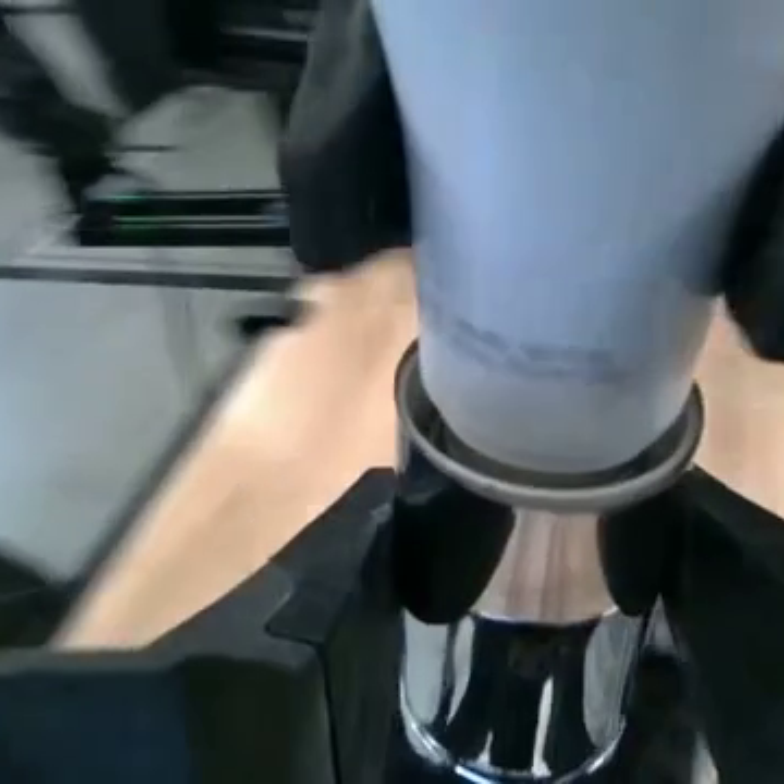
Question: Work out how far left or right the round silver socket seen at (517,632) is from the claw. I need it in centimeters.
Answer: left by 0.3 cm

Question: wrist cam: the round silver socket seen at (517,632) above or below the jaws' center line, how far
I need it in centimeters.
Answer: down by 0.5 cm

